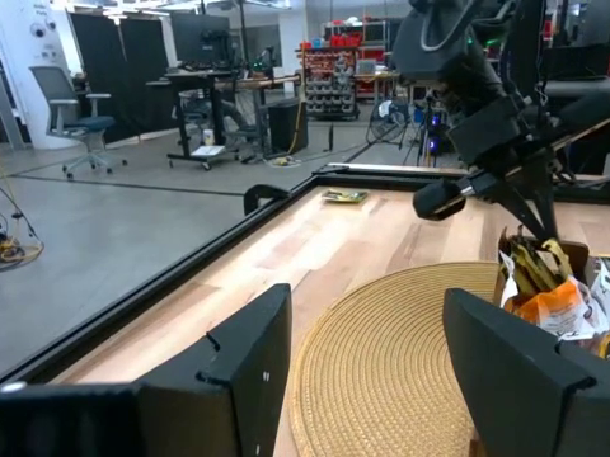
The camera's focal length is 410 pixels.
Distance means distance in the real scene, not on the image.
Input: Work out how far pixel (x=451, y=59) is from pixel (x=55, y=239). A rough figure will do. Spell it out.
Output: two hundred eighty-eight centimetres
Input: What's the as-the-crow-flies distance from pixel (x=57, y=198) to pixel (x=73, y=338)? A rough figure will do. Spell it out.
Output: three hundred forty-eight centimetres
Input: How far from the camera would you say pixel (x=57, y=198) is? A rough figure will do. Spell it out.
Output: three hundred thirty-seven centimetres
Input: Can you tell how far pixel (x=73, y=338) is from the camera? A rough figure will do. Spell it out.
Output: thirty-seven centimetres
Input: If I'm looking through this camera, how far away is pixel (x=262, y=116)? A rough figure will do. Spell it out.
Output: four hundred four centimetres
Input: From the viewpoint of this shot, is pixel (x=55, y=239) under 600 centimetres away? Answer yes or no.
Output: yes
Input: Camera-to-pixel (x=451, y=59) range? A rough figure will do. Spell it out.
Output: thirty-one centimetres
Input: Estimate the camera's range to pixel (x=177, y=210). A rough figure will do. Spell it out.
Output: two hundred ninety-three centimetres
